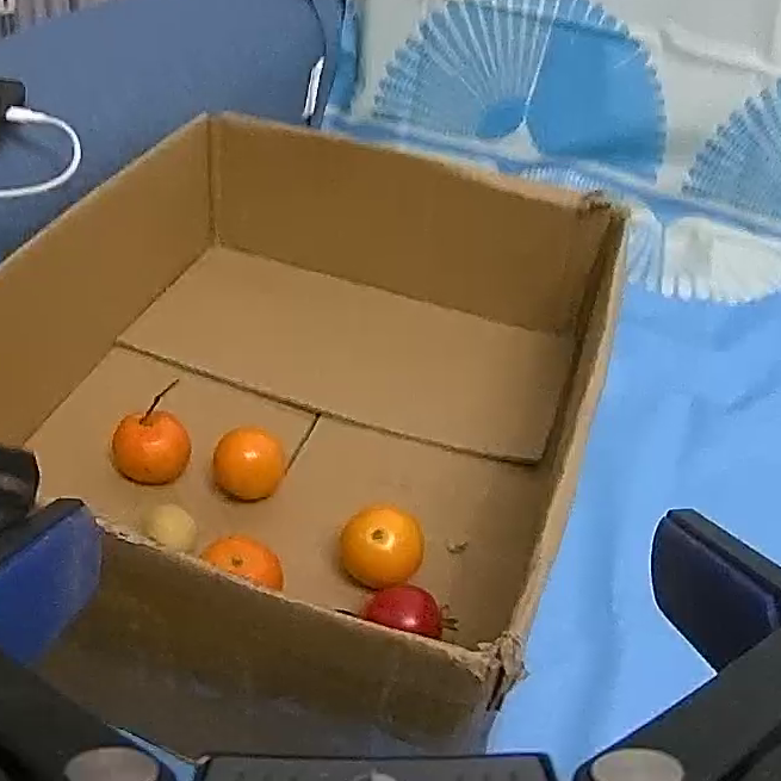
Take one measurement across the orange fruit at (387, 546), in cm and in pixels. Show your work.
Real size ≈ 3.7 cm
Edge pixels: (340, 546), (423, 546)
Apparent size = 423 - 340 = 83 px
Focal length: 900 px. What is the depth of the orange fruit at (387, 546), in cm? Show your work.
Distance = focal length * real size / apparent size = 900 * 3.7 / 83 = 40.1 cm
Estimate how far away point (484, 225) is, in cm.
55.4
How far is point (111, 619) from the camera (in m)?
0.306
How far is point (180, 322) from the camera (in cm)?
55.3
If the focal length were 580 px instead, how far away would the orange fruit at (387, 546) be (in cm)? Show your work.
Distance = focal length * real size / apparent size = 580 * 3.7 / 83 = 25.9 cm
